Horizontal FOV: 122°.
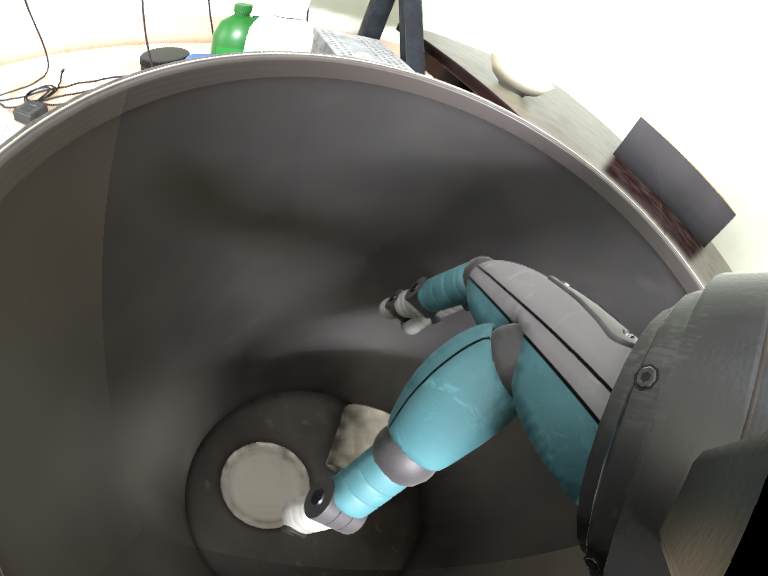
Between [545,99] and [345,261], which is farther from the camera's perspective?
[545,99]

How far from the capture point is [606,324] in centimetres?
6.2

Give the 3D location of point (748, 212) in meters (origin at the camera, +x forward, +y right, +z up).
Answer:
(0.683, 1.130, 0.234)

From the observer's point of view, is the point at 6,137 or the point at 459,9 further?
the point at 459,9

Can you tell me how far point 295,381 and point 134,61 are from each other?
1.064 m

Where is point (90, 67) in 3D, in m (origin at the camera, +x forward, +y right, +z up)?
(0.649, -0.848, 0.637)

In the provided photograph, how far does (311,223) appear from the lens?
172mm

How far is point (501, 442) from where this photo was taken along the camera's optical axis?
23.3cm

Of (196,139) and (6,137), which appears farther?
(6,137)

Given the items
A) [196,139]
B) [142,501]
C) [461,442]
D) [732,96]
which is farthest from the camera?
[732,96]

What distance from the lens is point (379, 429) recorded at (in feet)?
0.954

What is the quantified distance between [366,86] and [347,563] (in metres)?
0.362

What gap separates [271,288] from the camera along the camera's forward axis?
0.200m

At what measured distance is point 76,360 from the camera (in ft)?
0.270

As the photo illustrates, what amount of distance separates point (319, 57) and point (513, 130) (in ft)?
0.281

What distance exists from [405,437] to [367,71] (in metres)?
0.120

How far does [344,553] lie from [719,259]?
1.010 metres

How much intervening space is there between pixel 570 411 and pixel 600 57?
1605 millimetres

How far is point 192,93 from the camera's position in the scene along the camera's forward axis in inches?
3.25

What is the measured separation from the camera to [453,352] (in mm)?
79

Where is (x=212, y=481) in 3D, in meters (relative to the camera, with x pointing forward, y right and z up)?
(0.270, -0.157, -0.177)

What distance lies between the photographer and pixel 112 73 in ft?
2.151

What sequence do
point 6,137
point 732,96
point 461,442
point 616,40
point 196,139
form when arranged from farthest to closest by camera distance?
1. point 616,40
2. point 732,96
3. point 6,137
4. point 196,139
5. point 461,442
